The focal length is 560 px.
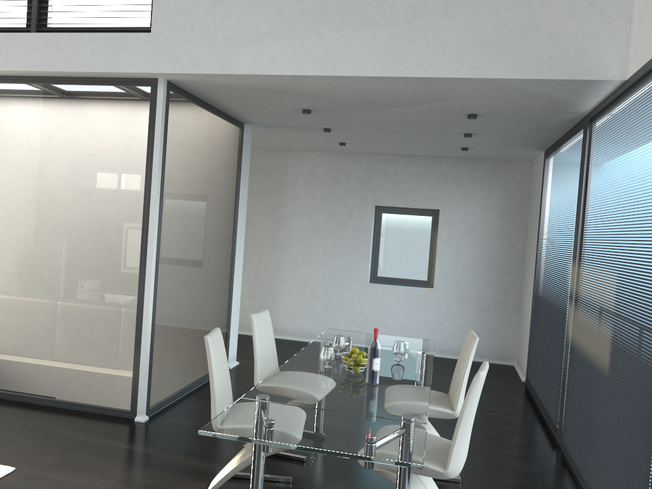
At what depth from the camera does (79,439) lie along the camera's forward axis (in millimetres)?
4018

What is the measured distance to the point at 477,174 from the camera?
7.54 meters

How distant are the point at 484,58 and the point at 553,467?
296cm

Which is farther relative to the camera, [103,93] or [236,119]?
[236,119]

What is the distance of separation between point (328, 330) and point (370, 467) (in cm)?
252

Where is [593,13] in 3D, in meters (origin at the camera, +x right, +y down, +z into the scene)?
(1.71, -1.48, 3.61)

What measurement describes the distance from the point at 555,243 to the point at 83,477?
14.8 feet

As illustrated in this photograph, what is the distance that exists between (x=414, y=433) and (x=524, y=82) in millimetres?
2492

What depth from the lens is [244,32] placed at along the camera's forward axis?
4100 mm

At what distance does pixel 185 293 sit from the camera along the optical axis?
16.6ft

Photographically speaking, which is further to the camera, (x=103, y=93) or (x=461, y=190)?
(x=461, y=190)

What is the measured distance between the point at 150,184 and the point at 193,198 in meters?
0.69

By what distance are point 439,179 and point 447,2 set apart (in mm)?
3980

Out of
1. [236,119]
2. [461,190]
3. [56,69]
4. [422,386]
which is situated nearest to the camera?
[422,386]

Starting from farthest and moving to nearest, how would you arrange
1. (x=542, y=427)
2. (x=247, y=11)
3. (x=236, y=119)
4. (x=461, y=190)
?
1. (x=461, y=190)
2. (x=236, y=119)
3. (x=542, y=427)
4. (x=247, y=11)

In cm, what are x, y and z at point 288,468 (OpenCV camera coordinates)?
(-25, 150, 379)

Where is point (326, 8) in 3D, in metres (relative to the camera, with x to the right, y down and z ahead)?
(0.00, -1.66, 3.98)

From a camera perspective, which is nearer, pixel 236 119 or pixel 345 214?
pixel 236 119

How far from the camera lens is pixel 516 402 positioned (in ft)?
18.8

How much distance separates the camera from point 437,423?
16.1 ft

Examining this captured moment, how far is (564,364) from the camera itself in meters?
4.67

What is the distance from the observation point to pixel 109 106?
14.8ft

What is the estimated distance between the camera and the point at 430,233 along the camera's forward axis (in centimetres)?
789
